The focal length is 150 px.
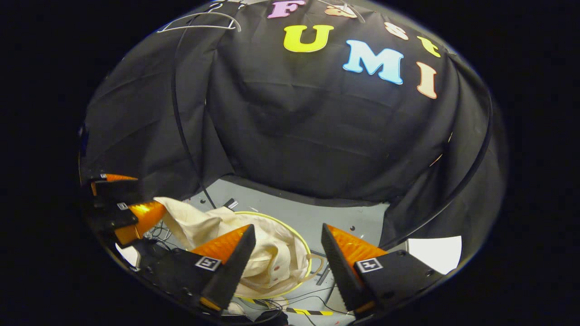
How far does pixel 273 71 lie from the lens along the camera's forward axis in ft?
2.035

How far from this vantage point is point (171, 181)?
798 mm

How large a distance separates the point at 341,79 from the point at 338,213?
92.9 cm

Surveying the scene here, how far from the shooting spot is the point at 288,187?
1029mm

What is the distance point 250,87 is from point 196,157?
748 millimetres

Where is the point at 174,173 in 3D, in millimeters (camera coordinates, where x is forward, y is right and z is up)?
(803, -839, -56)

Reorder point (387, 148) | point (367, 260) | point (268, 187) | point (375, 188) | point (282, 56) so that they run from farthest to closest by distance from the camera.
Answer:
point (268, 187) > point (375, 188) > point (387, 148) > point (282, 56) > point (367, 260)

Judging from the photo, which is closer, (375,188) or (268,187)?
(375,188)

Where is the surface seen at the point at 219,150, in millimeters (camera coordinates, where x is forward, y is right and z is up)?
(990, -535, 138)

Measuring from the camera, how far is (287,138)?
82.2 cm

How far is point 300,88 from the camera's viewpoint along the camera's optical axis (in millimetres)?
649

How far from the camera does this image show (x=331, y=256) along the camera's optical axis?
0.315 feet

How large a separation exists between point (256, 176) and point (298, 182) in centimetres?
31.8

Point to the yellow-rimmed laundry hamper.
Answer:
(304, 244)

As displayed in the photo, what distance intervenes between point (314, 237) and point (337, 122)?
0.756 m

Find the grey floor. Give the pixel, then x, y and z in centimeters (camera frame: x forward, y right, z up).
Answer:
[344,222], at (86.2, 35.2, -42.5)

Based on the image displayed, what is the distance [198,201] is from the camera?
950 mm

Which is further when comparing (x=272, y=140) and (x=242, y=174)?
(x=242, y=174)

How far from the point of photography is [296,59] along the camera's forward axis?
559mm
